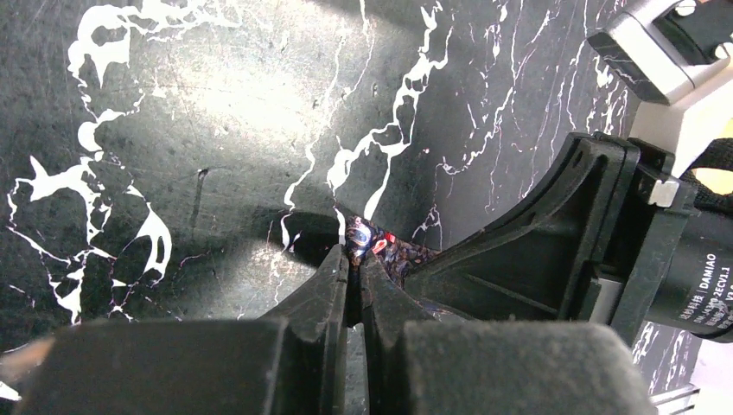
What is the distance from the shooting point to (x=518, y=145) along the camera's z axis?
0.854 ft

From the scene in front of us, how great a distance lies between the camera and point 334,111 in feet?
0.590

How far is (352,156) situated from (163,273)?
10.0 cm

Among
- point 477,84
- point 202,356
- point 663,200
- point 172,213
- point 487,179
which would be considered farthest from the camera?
point 487,179

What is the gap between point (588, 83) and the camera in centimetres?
29.4

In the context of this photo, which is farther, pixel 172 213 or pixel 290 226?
pixel 290 226

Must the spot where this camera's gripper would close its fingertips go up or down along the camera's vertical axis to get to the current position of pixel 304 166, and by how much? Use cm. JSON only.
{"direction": "up", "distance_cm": 3.9}

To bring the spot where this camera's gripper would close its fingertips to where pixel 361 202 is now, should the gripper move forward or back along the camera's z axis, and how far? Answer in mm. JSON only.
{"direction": "forward", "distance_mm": 48}

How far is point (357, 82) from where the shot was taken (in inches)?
7.23

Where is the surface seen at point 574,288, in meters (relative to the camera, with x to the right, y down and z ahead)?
(0.093, 0.034, 0.161)

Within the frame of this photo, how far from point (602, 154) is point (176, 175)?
16.6 centimetres

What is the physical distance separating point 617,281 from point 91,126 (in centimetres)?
20.7

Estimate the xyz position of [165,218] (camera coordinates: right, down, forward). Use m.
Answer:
(-0.078, 0.003, 0.149)

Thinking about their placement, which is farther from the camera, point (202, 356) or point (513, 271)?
point (513, 271)

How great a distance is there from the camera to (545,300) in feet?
0.574

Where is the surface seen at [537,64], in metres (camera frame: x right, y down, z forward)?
(0.122, -0.101, 0.255)

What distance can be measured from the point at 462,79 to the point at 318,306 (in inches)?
7.14

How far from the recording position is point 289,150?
0.171 metres

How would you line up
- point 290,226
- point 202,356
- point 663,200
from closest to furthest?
1. point 202,356
2. point 663,200
3. point 290,226

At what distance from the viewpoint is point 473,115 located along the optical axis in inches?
9.08

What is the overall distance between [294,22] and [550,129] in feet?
0.679

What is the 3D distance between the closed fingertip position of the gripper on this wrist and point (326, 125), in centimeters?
6.7

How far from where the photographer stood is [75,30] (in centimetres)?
12.3

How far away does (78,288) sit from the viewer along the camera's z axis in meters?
0.137

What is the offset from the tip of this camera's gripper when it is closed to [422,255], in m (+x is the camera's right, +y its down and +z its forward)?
(0.039, 0.008, 0.067)

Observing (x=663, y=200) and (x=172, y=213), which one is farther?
(x=172, y=213)
